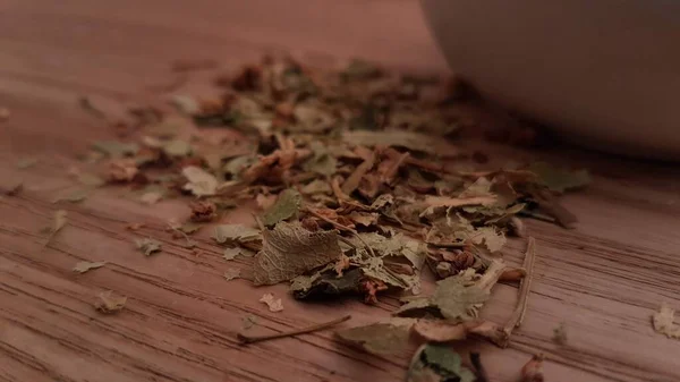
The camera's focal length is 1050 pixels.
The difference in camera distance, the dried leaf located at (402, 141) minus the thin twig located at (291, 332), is 4.1 cm.
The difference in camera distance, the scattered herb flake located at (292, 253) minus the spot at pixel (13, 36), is -8.8 cm.
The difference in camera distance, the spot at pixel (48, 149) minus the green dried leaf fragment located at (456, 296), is 4.4 cm.
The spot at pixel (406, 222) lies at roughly 15.9 cm from the camera.
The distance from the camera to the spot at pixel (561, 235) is 15.6 cm.
